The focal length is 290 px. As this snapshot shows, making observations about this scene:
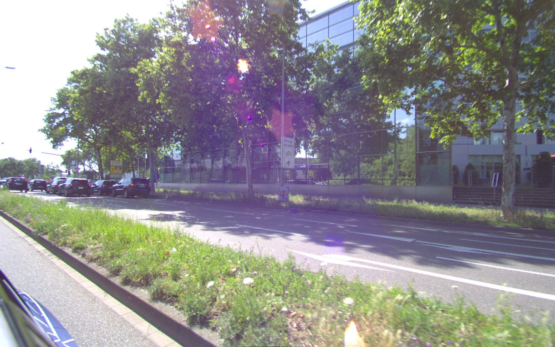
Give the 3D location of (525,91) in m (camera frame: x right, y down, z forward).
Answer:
(10.69, -3.34, 12.23)

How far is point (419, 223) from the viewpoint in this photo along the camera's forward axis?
37.3ft

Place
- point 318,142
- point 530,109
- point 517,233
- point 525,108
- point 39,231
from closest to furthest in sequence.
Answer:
1. point 39,231
2. point 517,233
3. point 525,108
4. point 530,109
5. point 318,142

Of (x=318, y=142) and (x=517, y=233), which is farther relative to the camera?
(x=318, y=142)

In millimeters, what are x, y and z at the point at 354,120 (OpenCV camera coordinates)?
(8589, -5278, 30323)

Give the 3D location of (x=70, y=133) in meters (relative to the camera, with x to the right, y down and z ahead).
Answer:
(-27.06, -5.04, 38.47)

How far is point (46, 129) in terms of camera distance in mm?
37963

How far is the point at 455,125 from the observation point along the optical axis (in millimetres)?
14012

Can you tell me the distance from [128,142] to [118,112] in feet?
34.4

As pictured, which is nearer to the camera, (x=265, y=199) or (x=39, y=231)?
(x=39, y=231)

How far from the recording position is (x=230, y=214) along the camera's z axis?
44.3ft

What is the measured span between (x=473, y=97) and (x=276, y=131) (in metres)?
11.6

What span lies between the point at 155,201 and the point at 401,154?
19.4 metres

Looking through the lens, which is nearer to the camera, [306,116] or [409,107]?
[409,107]

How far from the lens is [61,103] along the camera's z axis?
37.1m

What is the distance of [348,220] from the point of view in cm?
1190

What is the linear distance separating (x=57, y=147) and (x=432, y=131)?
46.0 meters

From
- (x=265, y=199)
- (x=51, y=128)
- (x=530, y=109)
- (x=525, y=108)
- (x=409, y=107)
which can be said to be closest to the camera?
(x=525, y=108)

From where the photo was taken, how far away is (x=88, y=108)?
27.6 meters

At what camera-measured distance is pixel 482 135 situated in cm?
1444

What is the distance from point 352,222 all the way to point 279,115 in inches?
428

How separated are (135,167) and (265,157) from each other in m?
45.6

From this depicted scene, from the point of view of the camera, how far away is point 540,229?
9184mm
